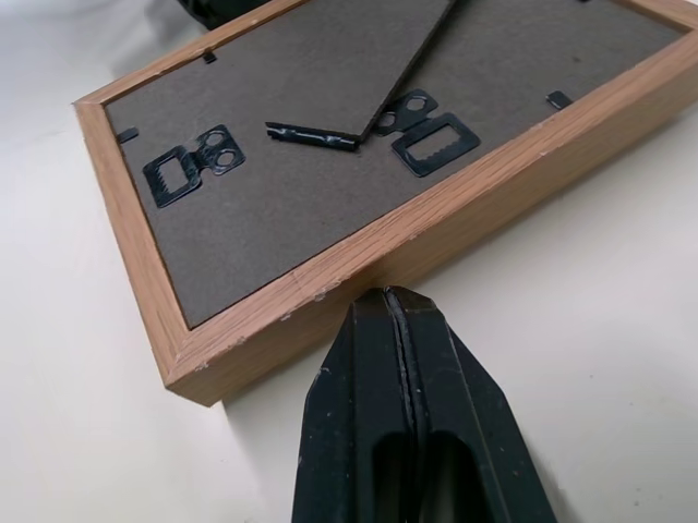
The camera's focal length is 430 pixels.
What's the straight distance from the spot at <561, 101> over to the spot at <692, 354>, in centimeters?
7.1 cm
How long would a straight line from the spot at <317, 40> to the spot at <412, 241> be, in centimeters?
8.9 cm
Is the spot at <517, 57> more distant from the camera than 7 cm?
Yes
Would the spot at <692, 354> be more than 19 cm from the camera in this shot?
No
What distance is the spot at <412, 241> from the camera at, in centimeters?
9.7 cm
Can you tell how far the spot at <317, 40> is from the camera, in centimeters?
14.6 cm
